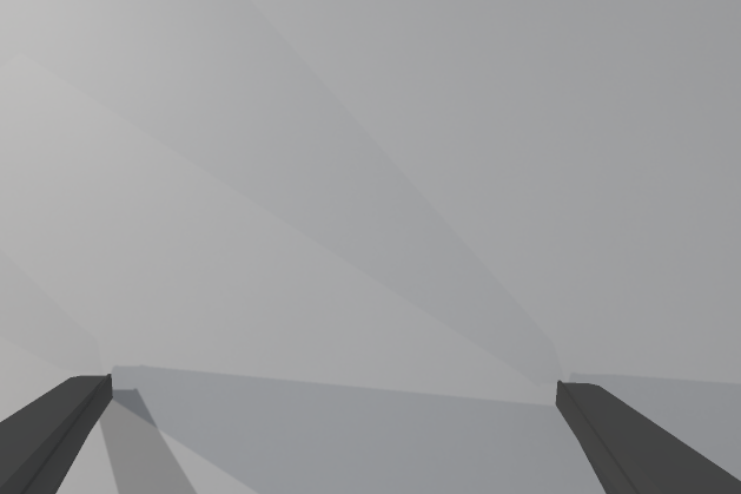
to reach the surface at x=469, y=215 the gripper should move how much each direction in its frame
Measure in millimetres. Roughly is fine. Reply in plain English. Move 26mm right, 27mm up and 16mm forward.
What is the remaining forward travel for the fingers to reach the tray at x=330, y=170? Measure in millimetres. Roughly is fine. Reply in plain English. About 19mm, forward only.
